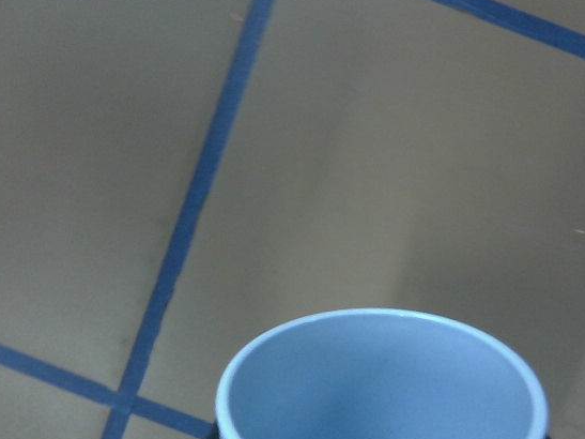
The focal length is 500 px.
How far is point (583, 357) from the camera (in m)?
0.242
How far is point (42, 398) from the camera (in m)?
0.251
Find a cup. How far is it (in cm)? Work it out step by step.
Pixel: (357, 407)
Opposite edges: (216, 407), (547, 407)
Span in pixels = 547 − 216 = 331 px
Actual span ≈ 10.0 cm
Distance = focal length × actual span / span in pixels = 500 × 10.0 / 331 = 15.1 cm
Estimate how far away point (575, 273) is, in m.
0.239
